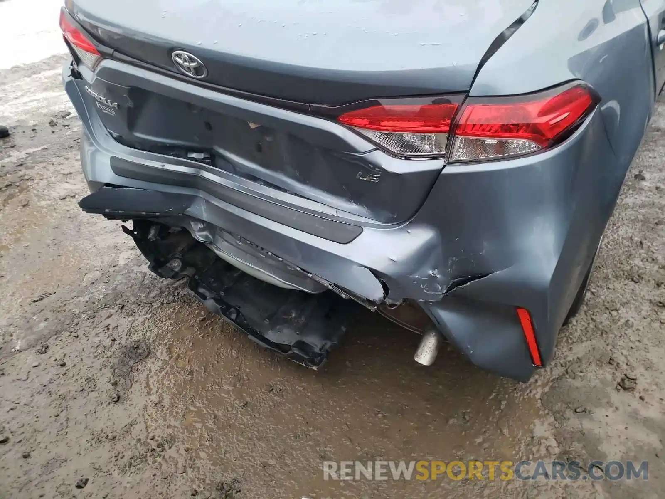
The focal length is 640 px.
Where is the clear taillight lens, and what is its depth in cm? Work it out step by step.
Location: (472, 122)
Opposite edges: (326, 112), (592, 110)
Apparent span = sqrt((592 - 326)^2 + (112 - 110)^2) = 266 px
True span: about 67.0 cm
Depth = focal length * true span / apparent span = 640 * 67.0 / 266 = 161.2 cm
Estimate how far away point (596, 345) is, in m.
2.544
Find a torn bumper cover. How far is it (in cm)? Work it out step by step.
Location: (416, 257)
Opposite edges: (81, 201), (592, 257)
Apparent span = sqrt((592 - 81)^2 + (257 - 201)^2) = 514 px
True span: about 145.5 cm
Depth = focal length * true span / apparent span = 640 * 145.5 / 514 = 181.2 cm
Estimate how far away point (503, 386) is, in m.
2.442
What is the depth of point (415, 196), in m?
1.722
